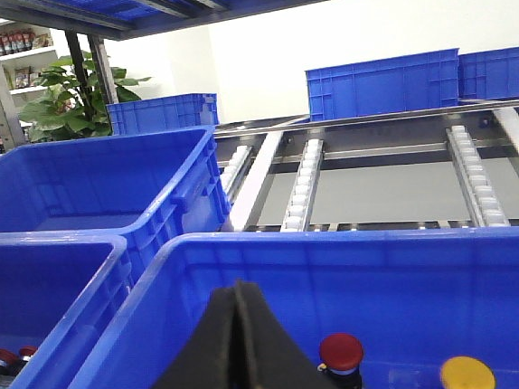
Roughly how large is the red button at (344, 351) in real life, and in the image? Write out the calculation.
True size ≈ 3.7 cm
Opposite edges: (319, 351), (363, 351)
Apparent size = 363 − 319 = 44 px
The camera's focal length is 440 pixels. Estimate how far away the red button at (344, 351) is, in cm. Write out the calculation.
Depth = focal length × true size ÷ apparent size = 440 × 3.7 ÷ 44 = 37.0 cm
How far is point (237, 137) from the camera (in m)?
1.114
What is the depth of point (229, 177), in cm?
96.9
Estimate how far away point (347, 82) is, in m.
1.367
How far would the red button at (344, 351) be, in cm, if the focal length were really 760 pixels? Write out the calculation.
Depth = focal length × true size ÷ apparent size = 760 × 3.7 ÷ 44 = 63.9 cm
